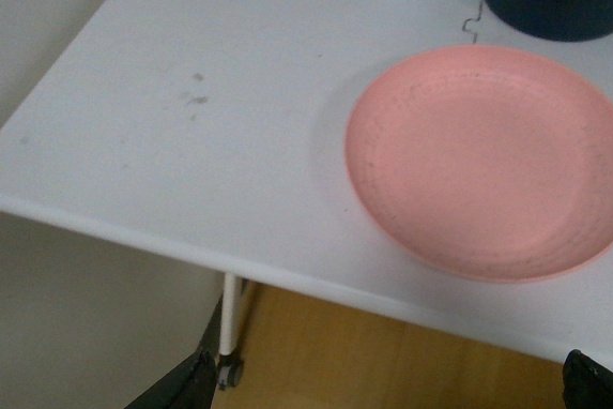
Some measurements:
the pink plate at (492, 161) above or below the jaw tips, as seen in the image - above
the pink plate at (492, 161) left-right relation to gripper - right
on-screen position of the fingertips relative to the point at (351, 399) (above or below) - above
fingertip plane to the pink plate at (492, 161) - 10.9 in
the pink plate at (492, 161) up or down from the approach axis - down
